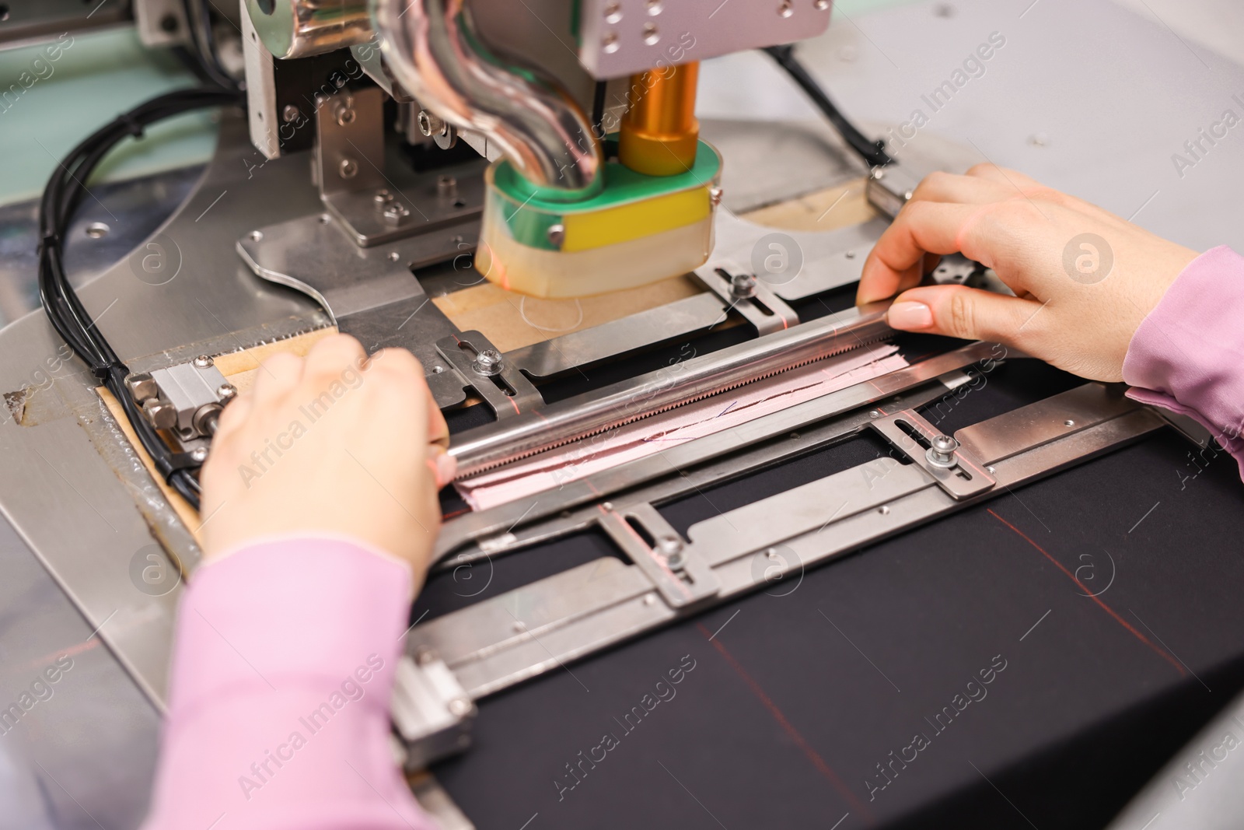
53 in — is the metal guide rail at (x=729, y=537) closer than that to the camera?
yes
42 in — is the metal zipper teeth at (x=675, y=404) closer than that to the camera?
yes
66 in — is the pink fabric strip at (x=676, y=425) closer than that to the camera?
yes
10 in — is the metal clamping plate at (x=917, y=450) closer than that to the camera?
no
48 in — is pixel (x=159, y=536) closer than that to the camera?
yes
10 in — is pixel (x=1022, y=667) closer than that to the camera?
no
